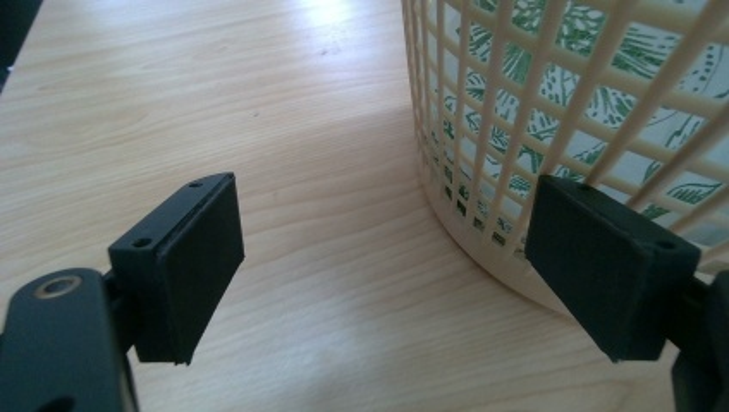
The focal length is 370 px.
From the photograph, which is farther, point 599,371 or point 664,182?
point 599,371

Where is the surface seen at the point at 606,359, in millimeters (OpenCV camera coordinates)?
(98, 62, 150)

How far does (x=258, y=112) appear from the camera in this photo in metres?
0.251

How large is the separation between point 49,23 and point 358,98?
1.034 feet

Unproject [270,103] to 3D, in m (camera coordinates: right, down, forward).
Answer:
(-0.064, -0.070, 0.255)

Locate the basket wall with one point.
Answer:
[552,129]

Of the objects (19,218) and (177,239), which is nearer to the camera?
(177,239)

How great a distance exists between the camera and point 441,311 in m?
0.165

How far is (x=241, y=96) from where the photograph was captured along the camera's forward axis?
261 millimetres

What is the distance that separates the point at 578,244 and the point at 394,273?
103 millimetres

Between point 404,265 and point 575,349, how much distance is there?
3.10 inches

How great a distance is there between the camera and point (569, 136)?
8.8 cm

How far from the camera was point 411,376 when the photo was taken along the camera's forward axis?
0.493 ft

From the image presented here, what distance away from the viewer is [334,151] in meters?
0.226

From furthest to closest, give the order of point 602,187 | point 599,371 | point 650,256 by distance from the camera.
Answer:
point 599,371 > point 602,187 > point 650,256

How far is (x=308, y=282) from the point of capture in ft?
0.581

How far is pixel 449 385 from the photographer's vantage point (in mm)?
148

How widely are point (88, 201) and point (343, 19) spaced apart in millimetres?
231
